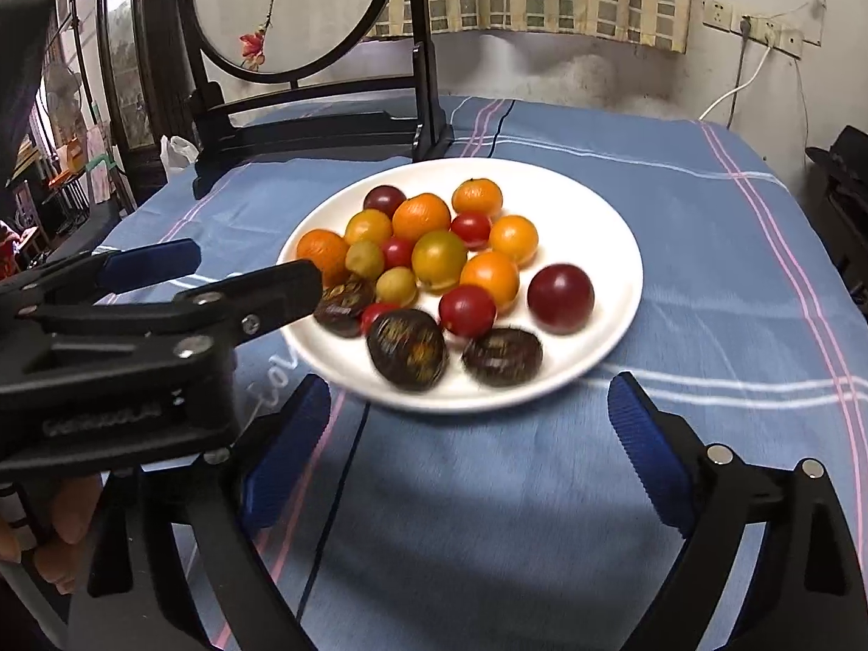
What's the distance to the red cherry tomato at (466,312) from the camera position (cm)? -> I'd estimate 19.3 centimetres.
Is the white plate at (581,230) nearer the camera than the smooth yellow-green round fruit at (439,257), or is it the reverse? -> the smooth yellow-green round fruit
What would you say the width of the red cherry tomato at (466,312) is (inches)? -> 1.2 inches, roughly.
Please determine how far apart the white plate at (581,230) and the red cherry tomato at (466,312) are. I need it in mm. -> I'd say 140 millimetres.
